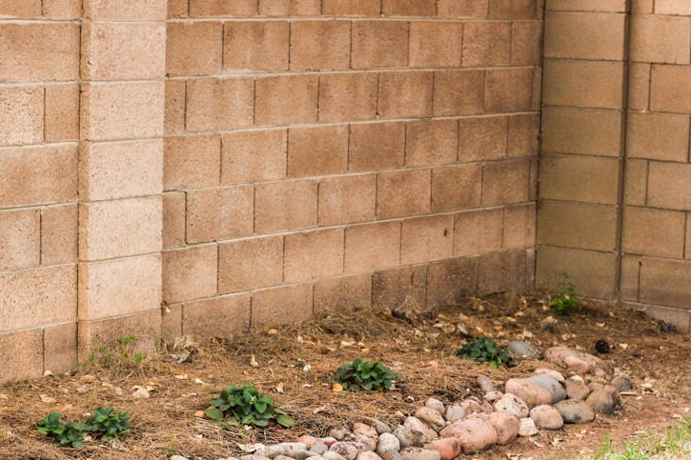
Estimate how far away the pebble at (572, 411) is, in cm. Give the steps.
Endpoints: (558, 411), (594, 412)
Physical size ~ 18.2 cm
Size in pixels = sqrt((594 - 558)**2 + (412 - 411)**2) = 36 px
Focal length ~ 2550 px
Depth = focal length * physical size / size in pixels = 2550 * 18.2 / 36 = 1289.2 cm
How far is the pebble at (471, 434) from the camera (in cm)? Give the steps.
Endpoints: (439, 434), (496, 434)
Physical size ~ 25.9 cm
Size in pixels = 496 - 439 = 57 px
Depth = focal length * physical size / size in pixels = 2550 * 25.9 / 57 = 1158.7 cm
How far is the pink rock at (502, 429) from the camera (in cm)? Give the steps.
Endpoints: (503, 410), (503, 445)
Physical size ~ 16.0 cm
Size in pixels = 445 - 410 = 35 px
Depth = focal length * physical size / size in pixels = 2550 * 16.0 / 35 = 1165.7 cm
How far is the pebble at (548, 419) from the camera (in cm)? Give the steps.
Endpoints: (530, 417), (562, 417)
Physical size ~ 15.8 cm
Size in pixels = 562 - 530 = 32 px
Depth = focal length * physical size / size in pixels = 2550 * 15.8 / 32 = 1259.1 cm
